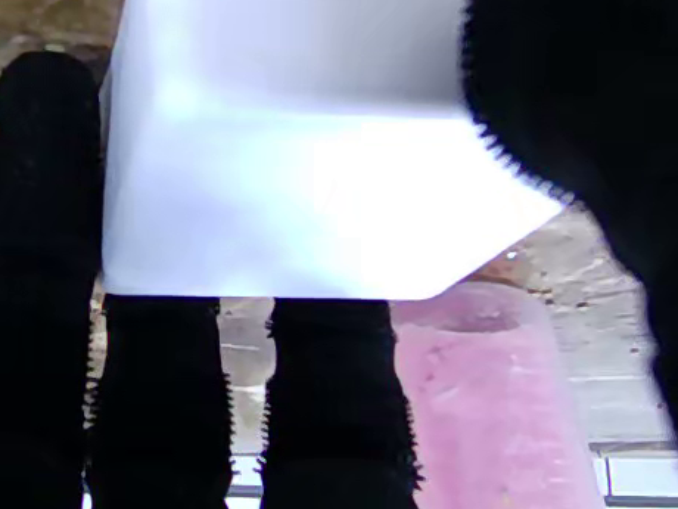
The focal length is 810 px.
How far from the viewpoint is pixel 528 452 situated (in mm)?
212

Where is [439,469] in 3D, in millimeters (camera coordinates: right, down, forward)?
(22, 51, 208)

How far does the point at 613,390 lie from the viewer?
0.409m

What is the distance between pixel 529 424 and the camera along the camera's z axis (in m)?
0.216

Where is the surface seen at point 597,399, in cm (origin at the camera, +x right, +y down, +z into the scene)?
(11.6, 6.6, 42.2)

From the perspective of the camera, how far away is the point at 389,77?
0.090 m

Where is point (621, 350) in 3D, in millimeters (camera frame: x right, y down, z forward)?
(100, 34, 334)

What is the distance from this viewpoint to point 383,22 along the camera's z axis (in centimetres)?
9.2

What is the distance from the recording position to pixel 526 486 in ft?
0.681

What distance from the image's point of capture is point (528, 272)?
233 millimetres

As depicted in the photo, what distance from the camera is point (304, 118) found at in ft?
0.285

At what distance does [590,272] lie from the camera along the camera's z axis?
0.240 meters
